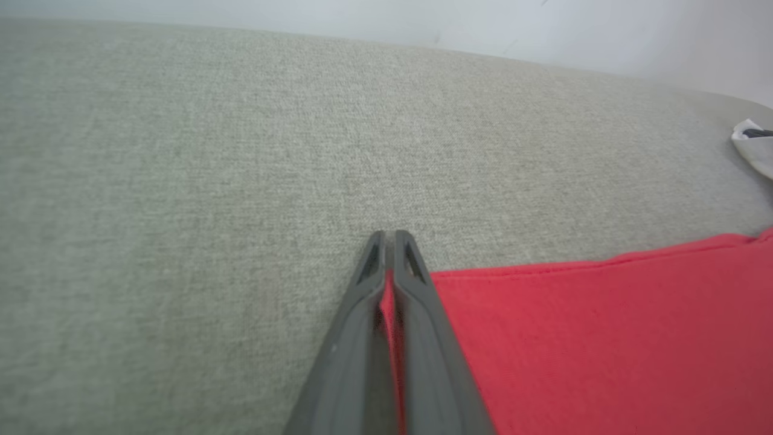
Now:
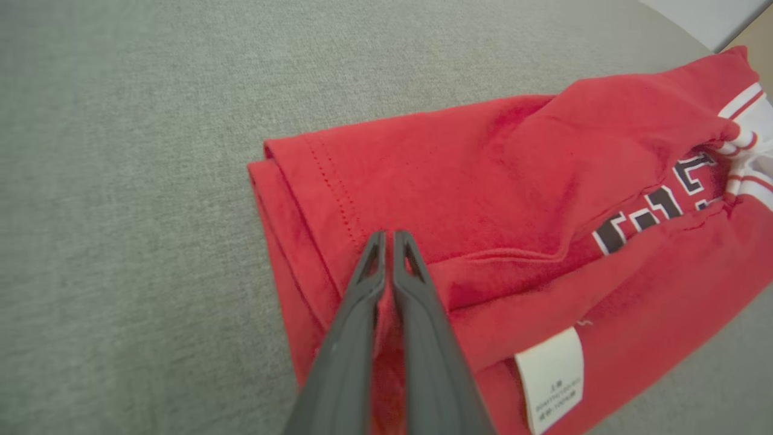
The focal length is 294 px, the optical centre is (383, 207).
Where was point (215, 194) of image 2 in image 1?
moved
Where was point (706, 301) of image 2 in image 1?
out of view
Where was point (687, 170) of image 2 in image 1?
out of view
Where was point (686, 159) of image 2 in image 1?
out of view
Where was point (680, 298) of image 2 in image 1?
out of view
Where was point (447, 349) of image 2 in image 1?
on the gripper
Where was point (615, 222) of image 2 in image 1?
out of view
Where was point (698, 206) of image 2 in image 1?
out of view
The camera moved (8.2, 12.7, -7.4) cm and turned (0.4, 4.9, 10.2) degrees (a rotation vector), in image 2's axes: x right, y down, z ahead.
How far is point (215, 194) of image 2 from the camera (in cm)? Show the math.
Same point in image 1: it moved, so can't triangulate
Estimated depth ≈ 10.4 cm
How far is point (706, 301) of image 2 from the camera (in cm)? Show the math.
Same point in image 1: out of view, so can't triangulate
Estimated depth ≈ 13.3 cm
